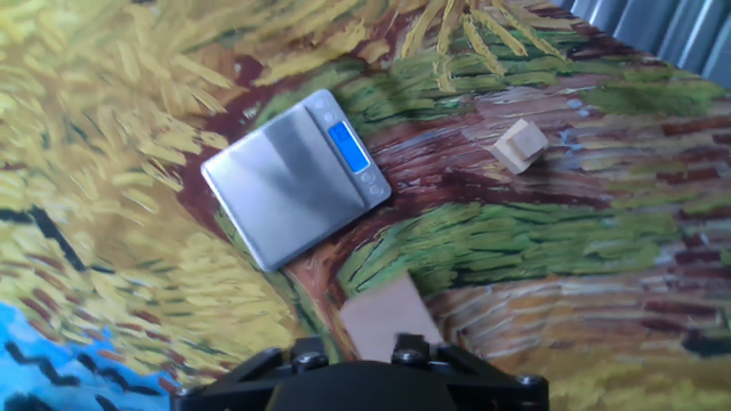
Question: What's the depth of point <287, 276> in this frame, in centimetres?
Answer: Estimated at 43.1 cm.

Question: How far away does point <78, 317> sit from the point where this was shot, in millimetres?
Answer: Somewhere near 440 mm.

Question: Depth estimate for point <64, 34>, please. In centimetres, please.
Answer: That's 44.8 cm.

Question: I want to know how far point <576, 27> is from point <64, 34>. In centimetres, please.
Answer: approx 43.3 cm

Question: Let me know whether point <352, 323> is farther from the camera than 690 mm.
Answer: no

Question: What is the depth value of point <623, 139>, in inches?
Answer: Point <623, 139> sits about 16.5 in away.

